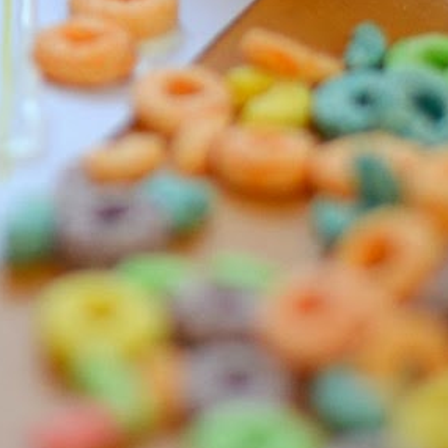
Would you mind estimating how wide the single cereal loop on table seen at column 318, row 313 is? Roughly is fine. Spell it out.

fourteen millimetres

